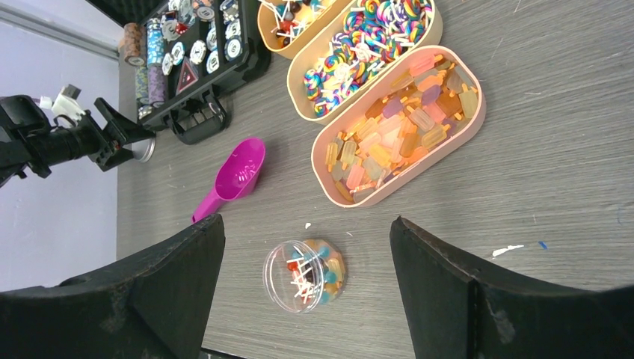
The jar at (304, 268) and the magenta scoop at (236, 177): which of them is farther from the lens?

The magenta scoop.

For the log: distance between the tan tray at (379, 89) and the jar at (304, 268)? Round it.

About 23 centimetres.

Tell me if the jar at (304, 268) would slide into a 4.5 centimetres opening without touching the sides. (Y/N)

N.

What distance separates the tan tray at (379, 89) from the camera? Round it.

About 36 centimetres.

